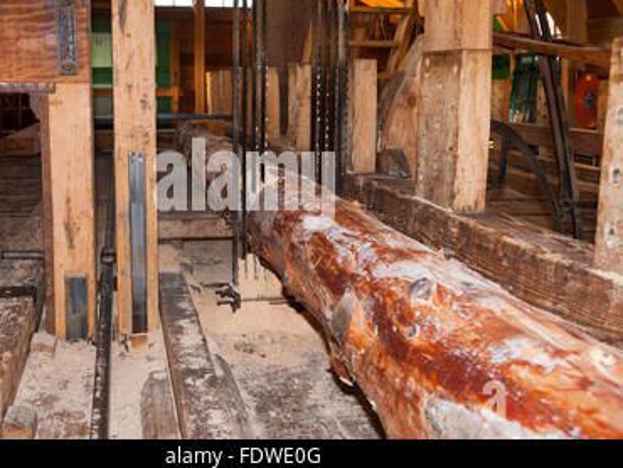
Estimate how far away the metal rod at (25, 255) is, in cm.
311.3
